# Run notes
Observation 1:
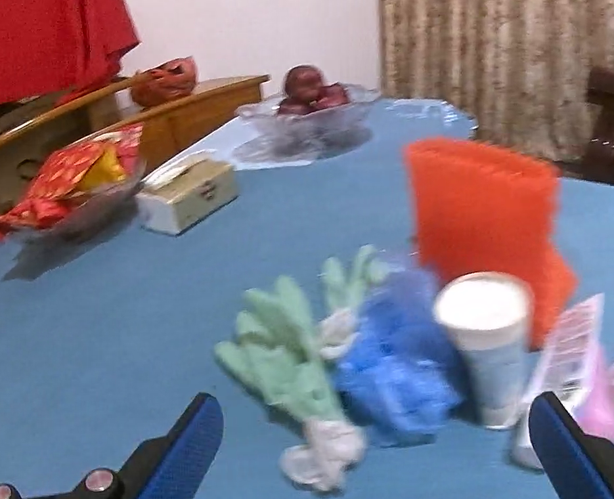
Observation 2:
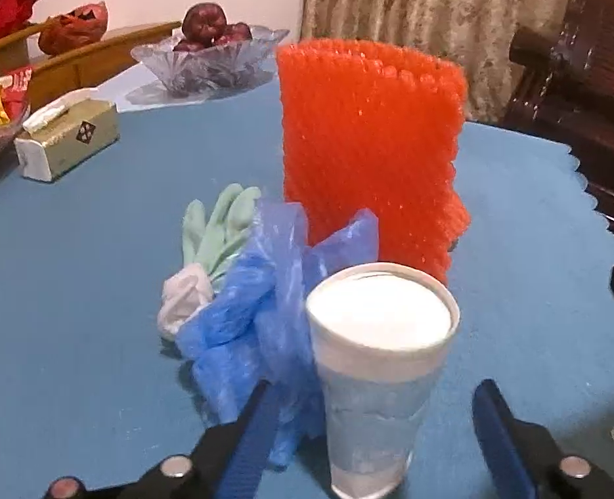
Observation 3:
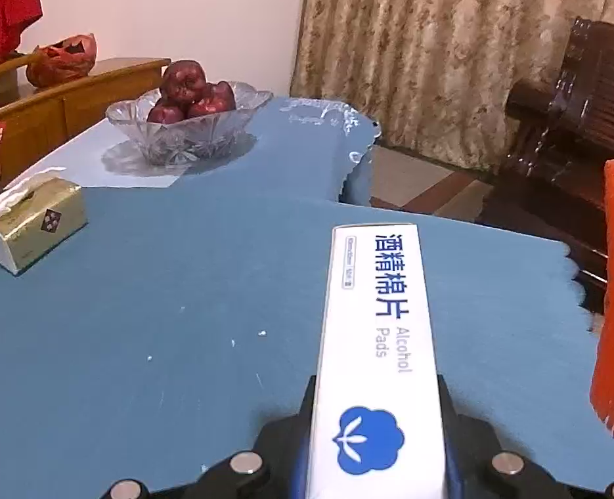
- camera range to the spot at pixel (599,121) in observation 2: 1.19 metres
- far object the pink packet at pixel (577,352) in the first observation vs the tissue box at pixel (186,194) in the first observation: The tissue box
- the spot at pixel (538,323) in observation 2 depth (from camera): 0.22 metres
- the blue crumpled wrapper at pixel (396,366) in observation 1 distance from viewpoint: 0.22 metres
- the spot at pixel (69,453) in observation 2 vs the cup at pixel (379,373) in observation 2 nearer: The cup at pixel (379,373) in observation 2
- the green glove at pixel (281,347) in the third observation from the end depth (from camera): 0.26 metres
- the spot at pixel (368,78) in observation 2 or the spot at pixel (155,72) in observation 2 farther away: The spot at pixel (155,72) in observation 2
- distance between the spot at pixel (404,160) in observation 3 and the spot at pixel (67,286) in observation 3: 1.95 metres
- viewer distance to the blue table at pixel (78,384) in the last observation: 0.26 metres
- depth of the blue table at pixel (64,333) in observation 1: 0.37 metres
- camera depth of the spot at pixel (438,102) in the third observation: 2.00 metres
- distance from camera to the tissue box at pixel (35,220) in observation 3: 0.36 metres
